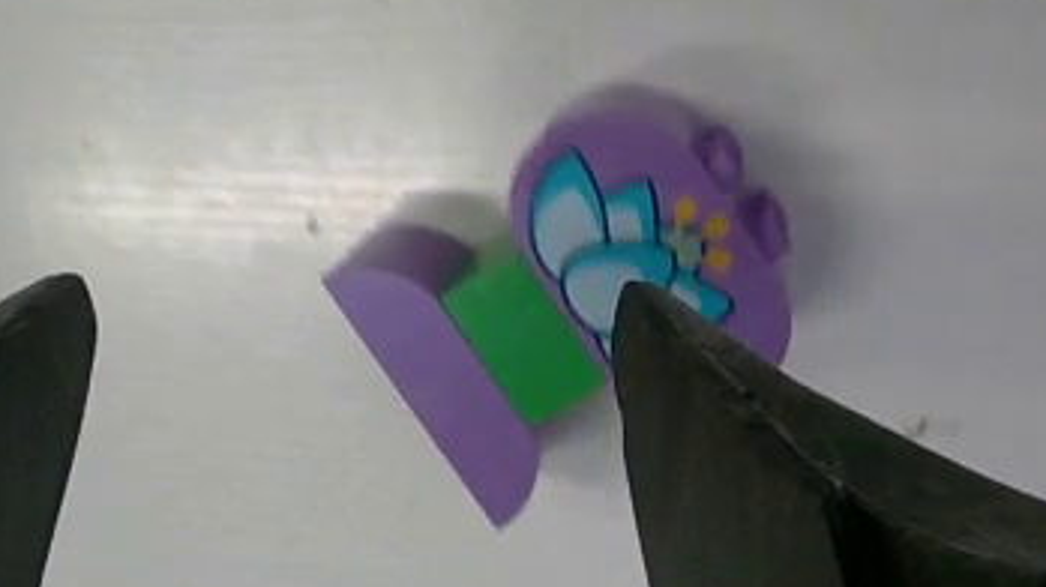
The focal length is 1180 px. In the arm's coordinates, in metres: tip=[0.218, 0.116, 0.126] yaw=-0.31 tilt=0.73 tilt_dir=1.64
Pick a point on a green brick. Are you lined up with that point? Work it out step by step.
Green brick: at (508, 318)
Going straight down, the gripper lands at: (504, 174)
Error right in the picture: about 0.002 m
Error up in the picture: about -0.029 m
Picture right, in the arm's axes = (cos(yaw), sin(yaw)) = (cos(-0.31), sin(-0.31)) = (0.952, -0.305)
Picture up, in the arm's axes = (-sin(yaw), cos(yaw)) = (0.305, 0.952)
Move = error right * picture right + error up * picture up = 0.002 * (0.952, -0.305) + (-0.029) * (0.305, 0.952) = (-0.007, -0.028) m
Goal = tip + move = (0.218, 0.116) + (-0.007, -0.028) = (0.211, 0.088) m
Distance to move = sqrt((-0.007)^2 + (-0.028)^2) = 0.029 m
Lined up (within 0.02 m)? 0.029 >= 0.02, so no
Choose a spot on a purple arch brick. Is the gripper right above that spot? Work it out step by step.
Purple arch brick: at (397, 277)
Going straight down, the gripper lands at: (504, 174)
Error right in the picture: about -0.021 m
Error up in the picture: about -0.023 m
Picture right, in the arm's axes = (cos(yaw), sin(yaw)) = (cos(-0.31), sin(-0.31)) = (0.952, -0.305)
Picture up, in the arm's axes = (-sin(yaw), cos(yaw)) = (0.305, 0.952)
Move = error right * picture right + error up * picture up = -0.021 * (0.952, -0.305) + (-0.023) * (0.305, 0.952) = (-0.027, -0.015) m
Goal = tip + move = (0.218, 0.116) + (-0.027, -0.015) = (0.191, 0.101) m
Distance to move = sqrt((-0.027)^2 + (-0.015)^2) = 0.031 m
Lined up (within 0.02 m)? 0.031 >= 0.02, so no
